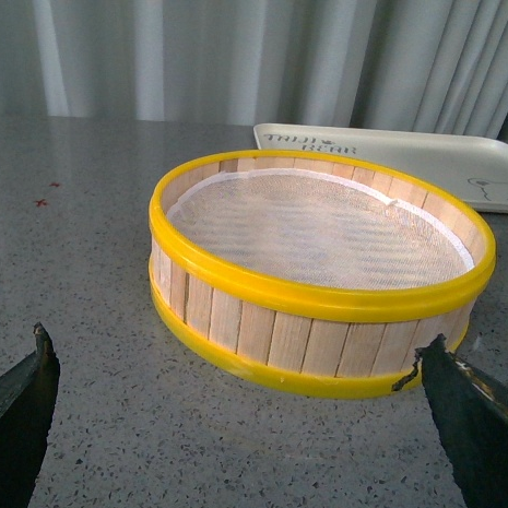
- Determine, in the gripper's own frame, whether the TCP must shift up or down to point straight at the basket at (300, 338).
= down
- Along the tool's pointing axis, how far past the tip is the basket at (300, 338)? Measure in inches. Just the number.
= 3.6
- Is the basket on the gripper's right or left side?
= right
